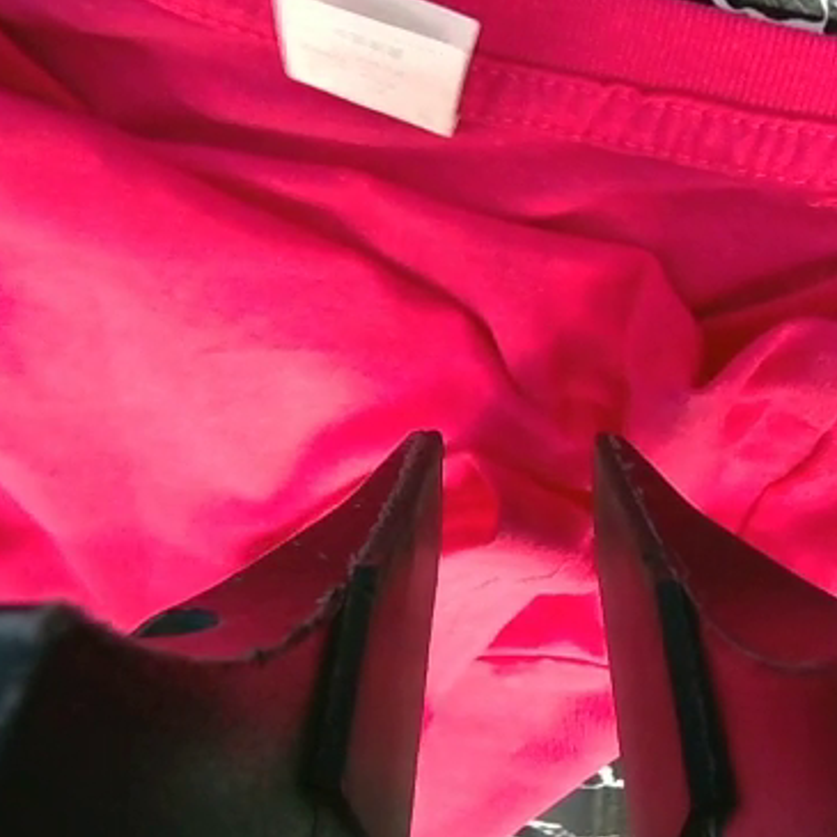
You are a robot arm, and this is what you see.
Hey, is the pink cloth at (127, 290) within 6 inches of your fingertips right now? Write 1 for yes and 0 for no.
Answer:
1
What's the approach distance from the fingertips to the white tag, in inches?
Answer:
1.0 inches
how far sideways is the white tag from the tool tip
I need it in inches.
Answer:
0.7 inches to the left
